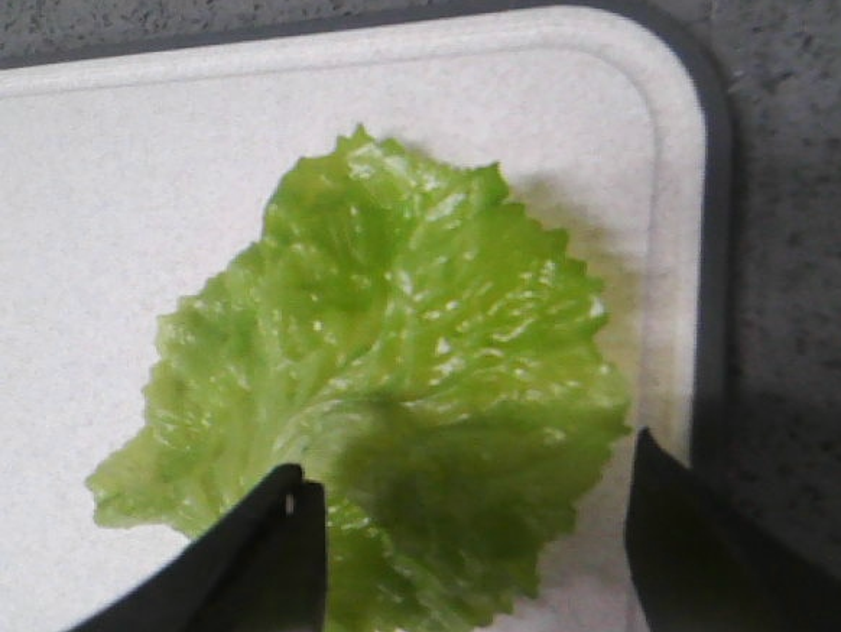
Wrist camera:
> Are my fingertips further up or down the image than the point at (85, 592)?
In the image, the fingertips appear further up.
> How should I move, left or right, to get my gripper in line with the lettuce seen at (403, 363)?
I'm going with left.
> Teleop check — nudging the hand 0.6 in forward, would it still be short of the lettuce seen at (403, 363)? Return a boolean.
true
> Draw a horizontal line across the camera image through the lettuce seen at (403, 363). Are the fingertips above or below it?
The fingertips appear below the lettuce seen at (403, 363) in the camera image.
